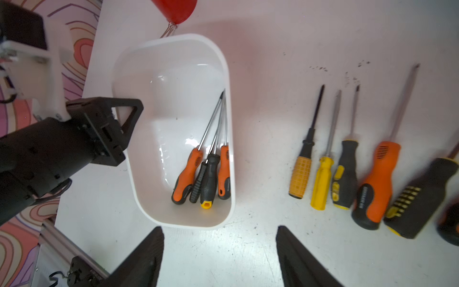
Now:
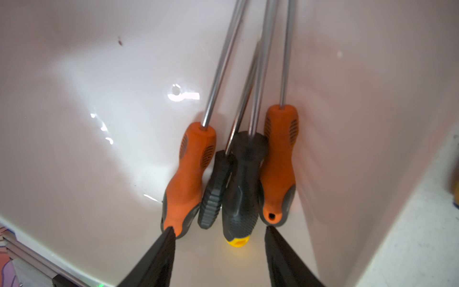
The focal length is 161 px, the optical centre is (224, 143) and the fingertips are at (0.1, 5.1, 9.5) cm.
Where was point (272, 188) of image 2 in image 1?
[221, 177]
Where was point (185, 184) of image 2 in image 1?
[188, 172]
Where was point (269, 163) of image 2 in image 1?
[220, 167]
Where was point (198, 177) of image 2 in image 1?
[193, 170]
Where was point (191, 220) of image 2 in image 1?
[187, 194]
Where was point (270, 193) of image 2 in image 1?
[220, 179]
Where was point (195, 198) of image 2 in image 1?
[190, 180]
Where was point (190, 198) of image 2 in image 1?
[188, 179]
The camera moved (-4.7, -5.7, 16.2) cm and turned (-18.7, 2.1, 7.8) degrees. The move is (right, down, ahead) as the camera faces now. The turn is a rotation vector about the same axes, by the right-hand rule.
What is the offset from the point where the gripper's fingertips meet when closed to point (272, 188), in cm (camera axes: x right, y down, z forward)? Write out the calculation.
Same point in image 1: (221, 177)
Lens distortion: small
With the camera's turn undone = (221, 177) rotated by (18.7, -2.1, -7.8) degrees = (216, 125)
Disparity in y = 125 - 188 = -63 px
Pixels from centre = 125 - 143 = -18 px
Depth = (focal length * move down - pixels from centre * move ahead) / disparity = (161 * (-5.7) - (-18) * 16.2) / (-63) = (-917.7 - (-291.6)) / (-63) = -626.1 / (-63) = 9.9 cm
Right of the camera: about 3.0 cm
Down from the camera: about 2.6 cm
Offset = (right, down, depth) - fingertips = (3.0, 2.6, 9.9) - (0.1, 5.1, 9.5) = (2.9, -2.5, 0.4) cm
Would the fingertips close on that exact spot? no
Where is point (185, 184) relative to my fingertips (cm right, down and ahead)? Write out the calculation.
Same point in image 1: (188, 172)
Lens distortion: small
With the camera's turn undone = (188, 172) rotated by (18.7, -2.1, -7.8) degrees = (183, 124)
Disparity in y = 124 - 184 = -60 px
Pixels from centre = 124 - 143 = -19 px
Depth = (focal length * move down - pixels from centre * move ahead) / disparity = (161 * (-5.7) - (-19) * 16.2) / (-60) = (-917.7 - (-307.8)) / (-60) = -609.9 / (-60) = 10.2 cm
Right of the camera: about -2.5 cm
Down from the camera: about 2.4 cm
Offset = (right, down, depth) - fingertips = (-2.5, 2.4, 10.2) - (0.1, 5.1, 9.5) = (-2.6, -2.7, 0.7) cm
Would the fingertips close on that exact spot? no
